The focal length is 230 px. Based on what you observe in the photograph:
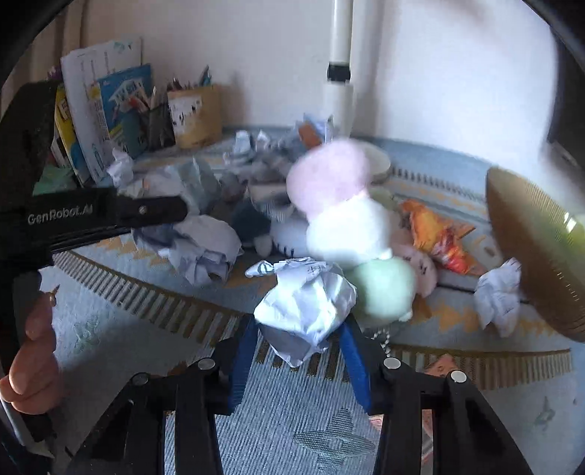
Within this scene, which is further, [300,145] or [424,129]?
[424,129]

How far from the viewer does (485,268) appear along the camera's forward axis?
6.87 inches

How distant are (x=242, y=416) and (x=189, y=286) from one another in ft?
0.336

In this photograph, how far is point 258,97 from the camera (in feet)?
1.233

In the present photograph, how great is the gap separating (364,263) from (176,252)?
0.386 ft

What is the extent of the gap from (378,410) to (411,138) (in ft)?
1.397

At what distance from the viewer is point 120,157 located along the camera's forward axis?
0.279m

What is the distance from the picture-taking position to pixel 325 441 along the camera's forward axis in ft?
0.277

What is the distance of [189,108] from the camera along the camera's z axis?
32.3 cm

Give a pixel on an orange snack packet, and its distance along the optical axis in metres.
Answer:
[438,235], 0.150 metres

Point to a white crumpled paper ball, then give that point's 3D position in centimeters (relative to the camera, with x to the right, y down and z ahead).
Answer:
(304, 306), at (0.5, 3.0, 9.8)

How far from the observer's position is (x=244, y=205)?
16.9 centimetres

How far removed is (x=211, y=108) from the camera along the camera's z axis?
0.346 m

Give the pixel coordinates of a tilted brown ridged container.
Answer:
(535, 257)

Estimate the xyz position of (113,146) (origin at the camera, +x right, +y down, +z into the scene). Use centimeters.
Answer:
(-36.4, -19.9, 33.9)

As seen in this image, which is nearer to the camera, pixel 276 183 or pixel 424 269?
pixel 424 269

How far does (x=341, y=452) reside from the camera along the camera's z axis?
7.8 centimetres

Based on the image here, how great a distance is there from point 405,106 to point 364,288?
0.361 meters

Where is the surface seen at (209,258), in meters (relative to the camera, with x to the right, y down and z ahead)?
(-0.055, 0.013, 0.145)
